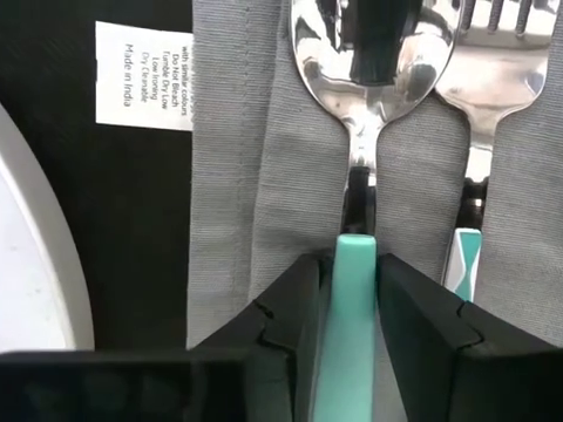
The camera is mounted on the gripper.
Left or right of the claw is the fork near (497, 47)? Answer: Right.
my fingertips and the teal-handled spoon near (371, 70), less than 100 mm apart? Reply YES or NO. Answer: YES.
